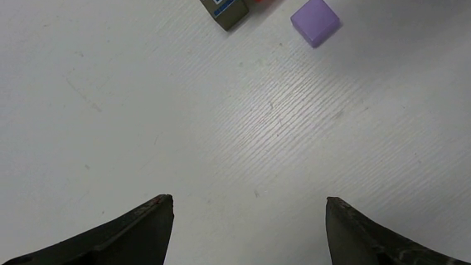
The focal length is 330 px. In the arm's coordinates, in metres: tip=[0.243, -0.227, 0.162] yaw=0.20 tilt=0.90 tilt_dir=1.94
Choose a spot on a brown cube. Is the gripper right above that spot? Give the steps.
Brown cube: pixel (222, 2)
Spot straight below the gripper: (289, 183)
Error right in the image ≈ -0.053 m
Error up in the image ≈ 0.157 m
Image right, in the arm's axes = (cos(yaw), sin(yaw)) = (cos(0.20), sin(0.20)) = (0.980, 0.199)
Image up, in the arm's axes = (-sin(yaw), cos(yaw)) = (-0.199, 0.980)
Move = error right * image right + error up * image up = -0.053 * (0.980, 0.199) + 0.157 * (-0.199, 0.980) = (-0.083, 0.143) m
Goal = tip + move = (0.243, -0.227) + (-0.083, 0.143) = (0.160, -0.084) m
Length of the move = sqrt((-0.083)^2 + 0.143^2) = 0.165 m
Lined up (within 0.02 m)? 0.165 >= 0.02, so no
